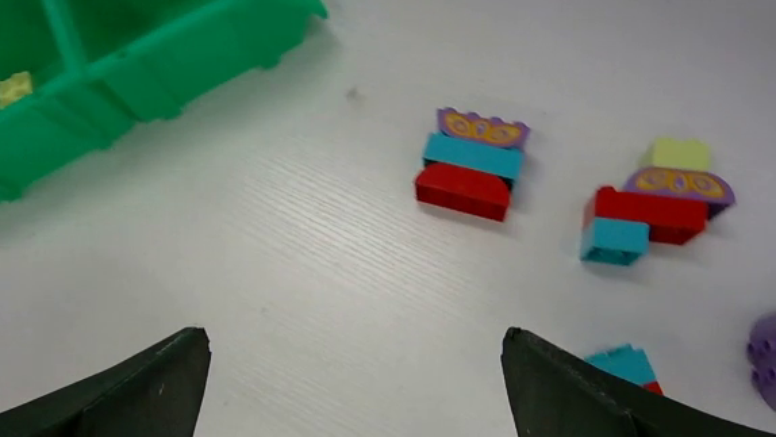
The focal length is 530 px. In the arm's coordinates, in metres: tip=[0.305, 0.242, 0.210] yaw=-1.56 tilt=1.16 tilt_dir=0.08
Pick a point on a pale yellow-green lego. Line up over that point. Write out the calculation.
Pale yellow-green lego: pixel (668, 153)
Going straight down, the gripper lands at: (406, 393)
Offset right in the picture ≈ 0.170 m
Offset up in the picture ≈ 0.141 m
Picture right, in the arm's axes = (cos(yaw), sin(yaw)) = (cos(-1.56), sin(-1.56)) = (0.011, -1.000)
Picture up, in the arm's axes = (-sin(yaw), cos(yaw)) = (1.000, 0.011)
Move = offset right × picture right + offset up × picture up = 0.170 × (0.011, -1.000) + 0.141 × (1.000, 0.011) = (0.143, -0.168) m
New position = tip + move = (0.305, 0.242) + (0.143, -0.168) = (0.448, 0.074) m
Distance to move = √(0.143² + (-0.168)²) = 0.221 m
Lined up before moving (within 0.02 m)? 0.221 ≥ 0.02, so no
